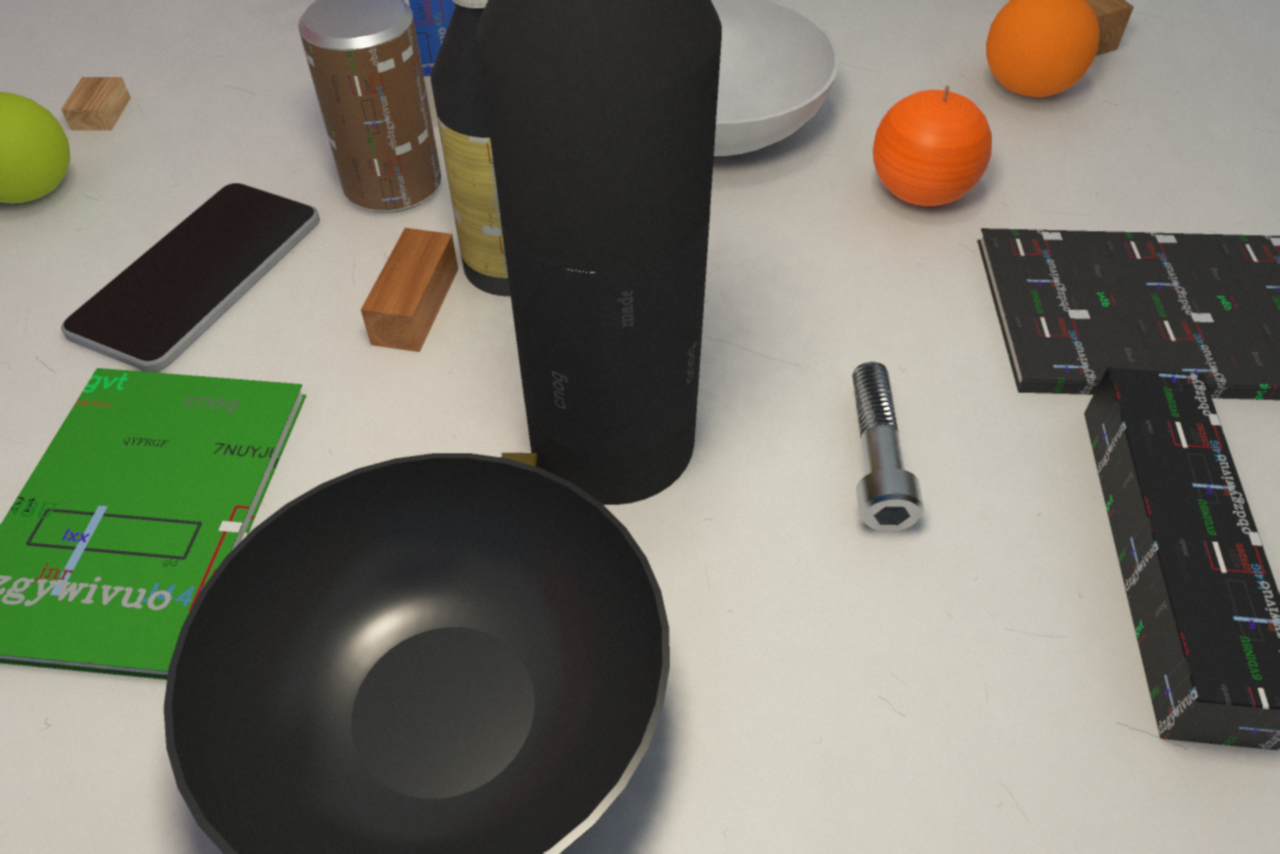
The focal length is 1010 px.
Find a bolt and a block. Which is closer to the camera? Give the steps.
Bolt: pixel (882, 457), depth ~ 50.2 cm
Block: pixel (410, 290), depth ~ 57.5 cm
Comparison: 50.2 < 57.5
Closer to the camera: bolt
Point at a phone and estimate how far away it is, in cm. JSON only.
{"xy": [190, 277], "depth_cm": 61.1}
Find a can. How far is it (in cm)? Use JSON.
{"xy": [373, 100], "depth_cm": 59.8}
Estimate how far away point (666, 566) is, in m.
0.490
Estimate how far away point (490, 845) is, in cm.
39.0
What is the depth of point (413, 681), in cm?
44.7
